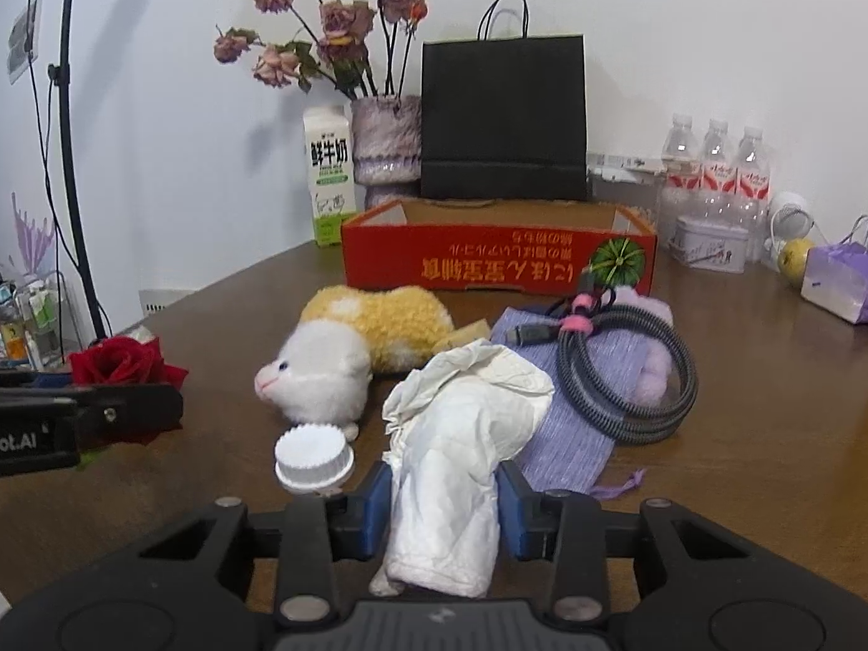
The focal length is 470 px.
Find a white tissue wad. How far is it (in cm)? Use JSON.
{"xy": [465, 412], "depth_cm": 14.5}
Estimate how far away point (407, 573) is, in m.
0.105
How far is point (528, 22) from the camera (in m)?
0.619
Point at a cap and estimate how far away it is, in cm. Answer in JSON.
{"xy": [316, 457], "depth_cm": 21.7}
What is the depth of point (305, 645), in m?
0.048
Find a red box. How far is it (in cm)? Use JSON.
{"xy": [530, 246], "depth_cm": 44.6}
